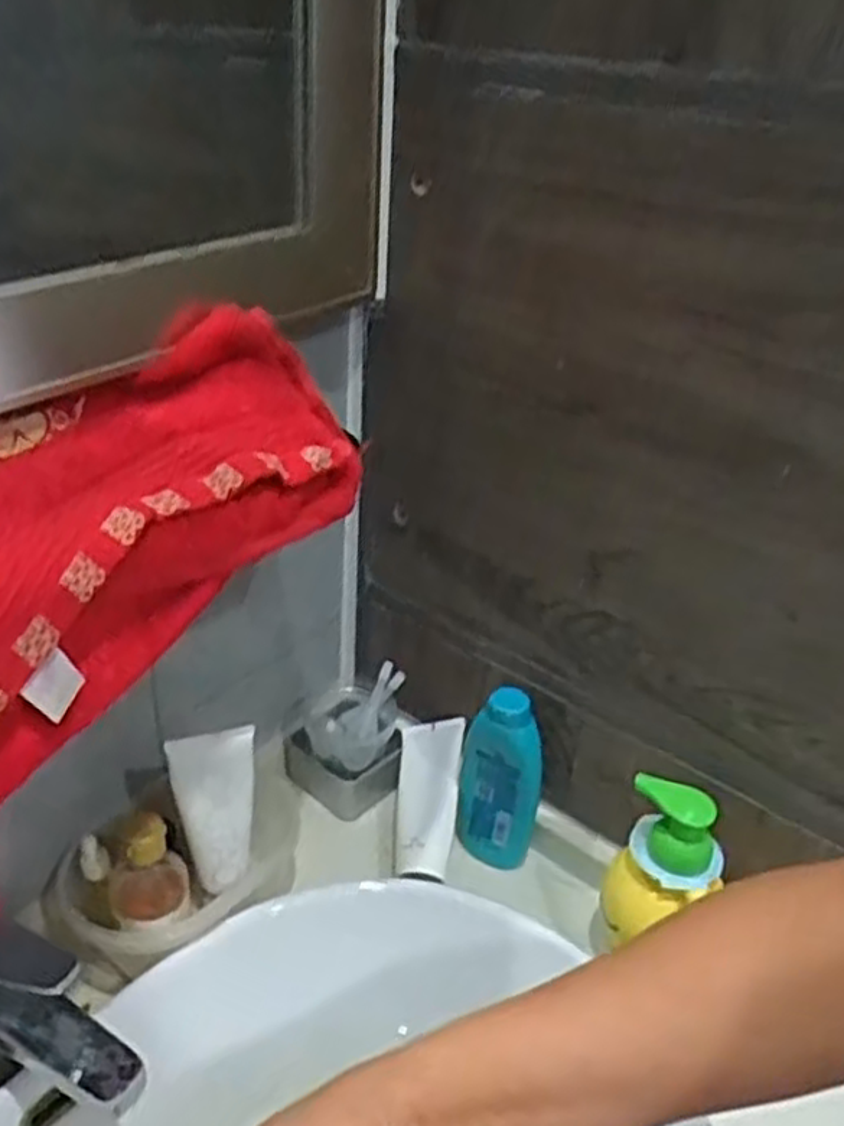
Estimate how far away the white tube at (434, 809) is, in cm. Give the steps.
Opposite edges: (434, 721), (419, 877)
True size ≈ 13.0 cm
Apparent size = √((434 − 419)² + (877 − 721)²) = 157 px
Focal length ≈ 940 px
Distance from the camera = focal length × true size / apparent size = 940 × 13.0 / 157 = 77.8 cm
